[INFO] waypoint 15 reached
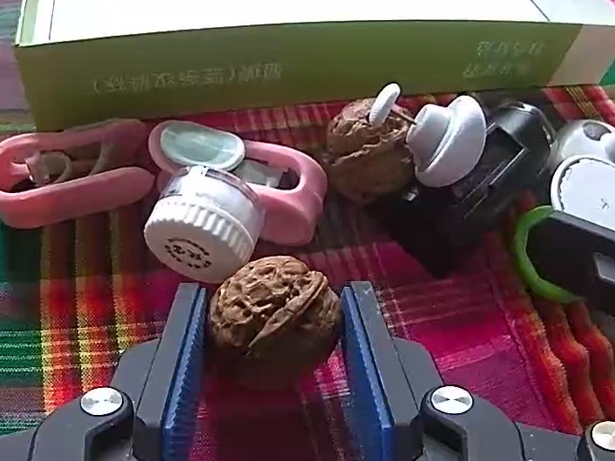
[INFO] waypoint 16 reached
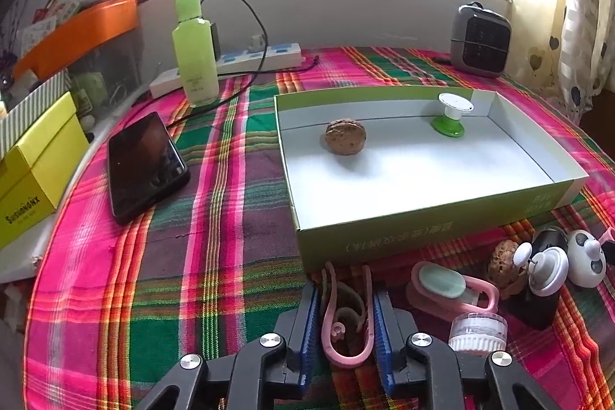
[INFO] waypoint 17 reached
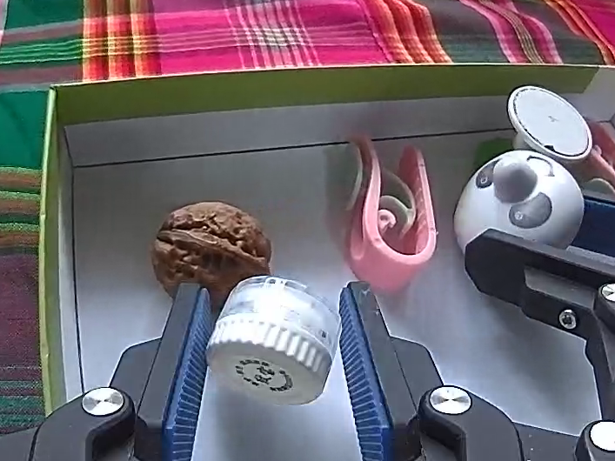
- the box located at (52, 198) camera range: 4.9 in
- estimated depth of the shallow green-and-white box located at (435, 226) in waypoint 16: 5.2 in
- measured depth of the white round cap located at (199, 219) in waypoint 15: 4.8 in
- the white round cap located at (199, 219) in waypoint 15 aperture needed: 1.0 in
